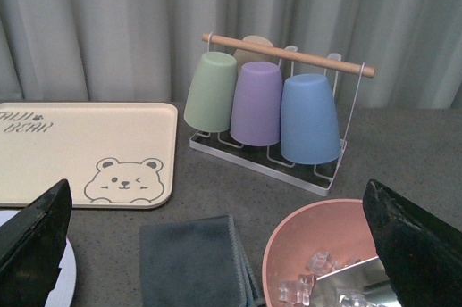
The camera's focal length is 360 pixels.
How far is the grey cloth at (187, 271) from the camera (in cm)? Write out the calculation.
Actual span ≈ 12.2 cm
Edge pixels: (141, 277), (249, 264)
Span in pixels = sqrt((249 - 141)^2 + (277 - 264)^2) = 109 px
Depth = focal length * actual span / span in pixels = 360 * 12.2 / 109 = 40.3 cm
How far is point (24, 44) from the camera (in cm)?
70.5
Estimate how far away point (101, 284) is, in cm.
39.5
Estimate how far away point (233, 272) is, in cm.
39.3
